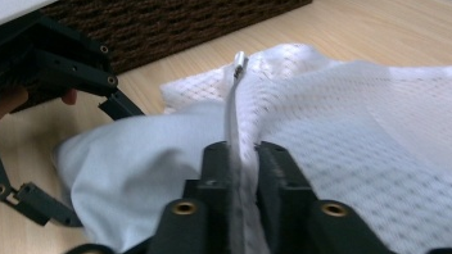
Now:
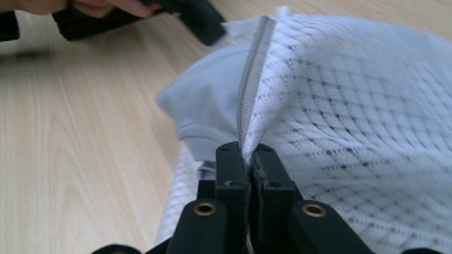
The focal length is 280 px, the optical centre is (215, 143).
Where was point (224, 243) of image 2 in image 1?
on the gripper
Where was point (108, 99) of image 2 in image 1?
hidden
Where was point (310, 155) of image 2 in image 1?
out of view
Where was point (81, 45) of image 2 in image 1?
[22, 120]
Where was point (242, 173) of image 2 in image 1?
on the gripper
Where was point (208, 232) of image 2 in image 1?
on the gripper
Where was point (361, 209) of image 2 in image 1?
out of view
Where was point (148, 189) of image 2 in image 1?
out of view
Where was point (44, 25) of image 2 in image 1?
out of view
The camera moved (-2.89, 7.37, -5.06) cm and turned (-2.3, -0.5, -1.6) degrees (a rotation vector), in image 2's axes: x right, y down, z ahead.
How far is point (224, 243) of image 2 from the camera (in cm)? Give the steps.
In image 1: it moves with the camera, so can't triangulate
Depth by eye ≈ 5.8 cm
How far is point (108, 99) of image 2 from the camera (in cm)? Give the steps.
In image 1: hidden, so can't triangulate
Depth by eye ≈ 25.7 cm
